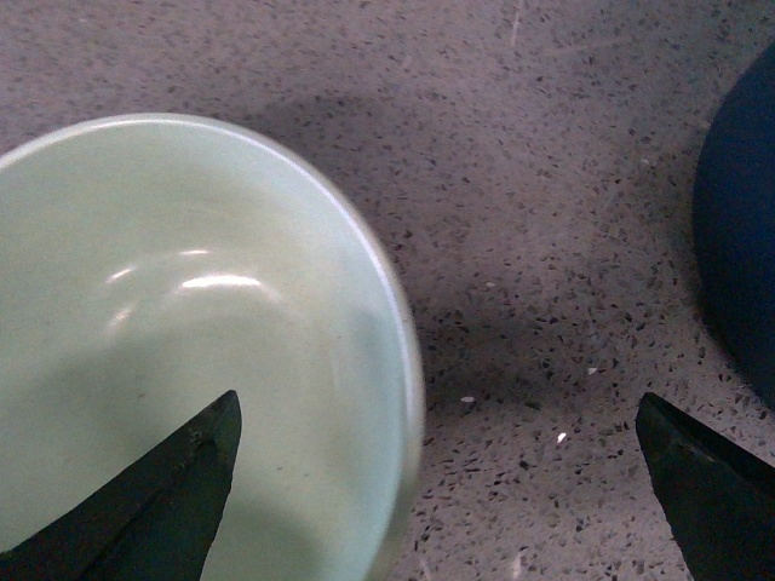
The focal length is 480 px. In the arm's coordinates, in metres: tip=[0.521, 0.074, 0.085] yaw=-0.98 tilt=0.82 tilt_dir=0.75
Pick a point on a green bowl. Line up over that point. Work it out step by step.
Green bowl: at (184, 265)
Spot straight below the gripper: (425, 404)
Error right in the picture ≈ -0.074 m
Error up in the picture ≈ 0.042 m
Picture right, in the arm's axes = (cos(yaw), sin(yaw)) = (cos(-0.98), sin(-0.98)) = (0.557, -0.830)
Picture up, in the arm's axes = (-sin(yaw), cos(yaw)) = (0.830, 0.557)
Move = error right · picture right + error up · picture up = -0.074 · (0.557, -0.830) + 0.042 · (0.830, 0.557) = (-0.006, 0.085) m
New position = tip + move = (0.521, 0.074) + (-0.006, 0.085) = (0.515, 0.159) m
Distance to move = √((-0.006)² + 0.085²) = 0.085 m
Lined up before moving (within 0.02 m)? 0.085 ≥ 0.02, so no
